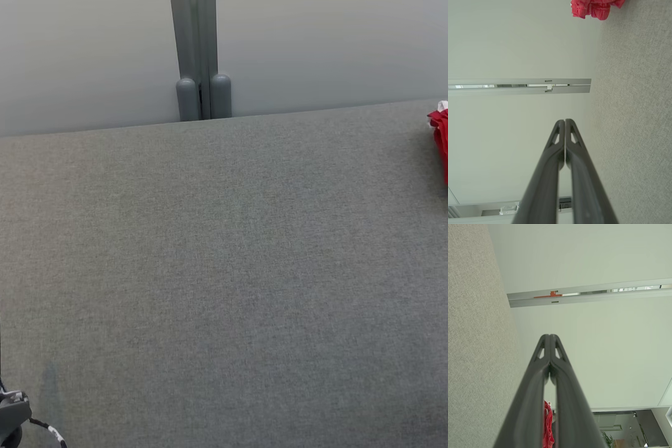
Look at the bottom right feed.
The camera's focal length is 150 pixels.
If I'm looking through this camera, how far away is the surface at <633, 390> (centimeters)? 104.4 cm or so.
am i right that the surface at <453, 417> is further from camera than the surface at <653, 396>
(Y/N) N
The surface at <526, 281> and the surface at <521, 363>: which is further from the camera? It would be the surface at <526, 281>.
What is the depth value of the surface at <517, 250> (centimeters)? 59.8 cm.
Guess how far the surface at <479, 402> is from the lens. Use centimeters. 23.8 cm or so.
